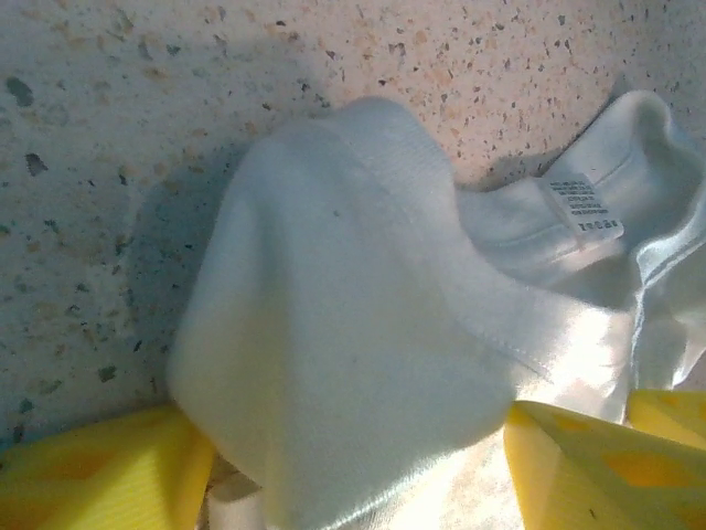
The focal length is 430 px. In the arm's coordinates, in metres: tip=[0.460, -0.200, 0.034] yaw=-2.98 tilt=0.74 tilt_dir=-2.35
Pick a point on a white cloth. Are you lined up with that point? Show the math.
White cloth: pixel (376, 308)
Going straight down, the gripper lands at: (358, 422)
Offset right in the image ≈ 0.001 m
Offset up in the image ≈ 0.025 m
Image right, in the arm's axes = (cos(yaw), sin(yaw)) = (cos(-2.98), sin(-2.98)) = (-0.987, -0.161)
Image up, in the arm's axes = (-sin(yaw), cos(yaw)) = (0.161, -0.987)
Move = offset right × image right + offset up × image up = 0.001 × (-0.987, -0.161) + 0.025 × (0.161, -0.987) = (0.003, -0.025) m
Goal = tip + move = (0.460, -0.200) + (0.003, -0.025) = (0.463, -0.225) m
Length of the move = √(0.003² + (-0.025)²) = 0.025 m
Lined up (within 0.02 m)? 0.025 ≥ 0.02, so no
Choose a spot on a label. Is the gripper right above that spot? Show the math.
Label: pixel (571, 193)
Going straight down, the gripper lands at: (358, 422)
Offset right in the image ≈ 0.093 m
Offset up in the image ≈ 0.055 m
Image right, in the arm's axes = (cos(yaw), sin(yaw)) = (cos(-2.98), sin(-2.98)) = (-0.987, -0.161)
Image up, in the arm's axes = (-sin(yaw), cos(yaw)) = (0.161, -0.987)
Move = offset right × image right + offset up × image up = 0.093 × (-0.987, -0.161) + 0.055 × (0.161, -0.987) = (-0.083, -0.069) m
Goal = tip + move = (0.460, -0.200) + (-0.083, -0.069) = (0.377, -0.269) m
Length of the move = √((-0.083)² + (-0.069)²) = 0.108 m
Lined up (within 0.02 m)? 0.108 ≥ 0.02, so no
